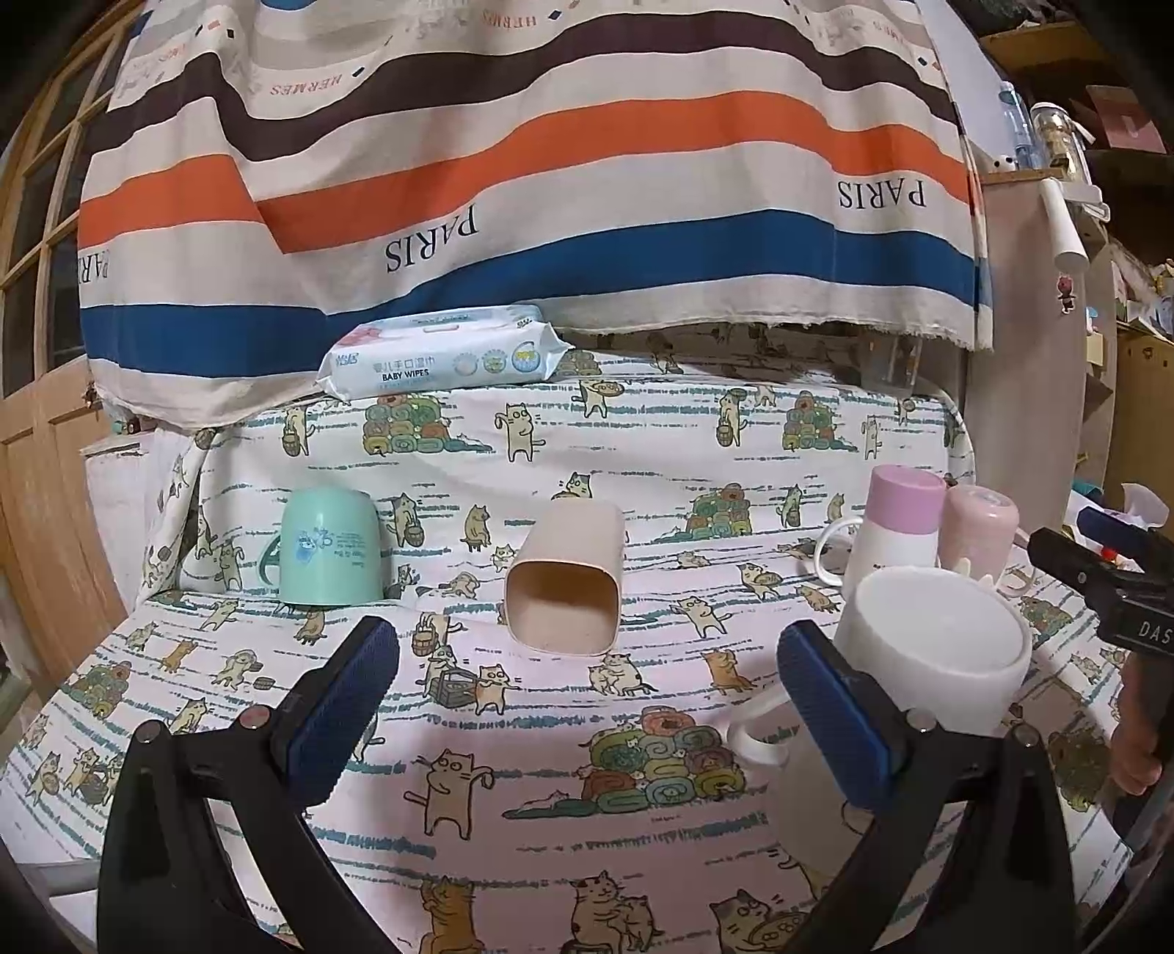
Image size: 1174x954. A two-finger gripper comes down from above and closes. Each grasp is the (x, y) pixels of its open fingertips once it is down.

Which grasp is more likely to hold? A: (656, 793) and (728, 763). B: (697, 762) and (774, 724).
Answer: B

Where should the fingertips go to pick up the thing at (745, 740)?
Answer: [[715, 769], [777, 738]]

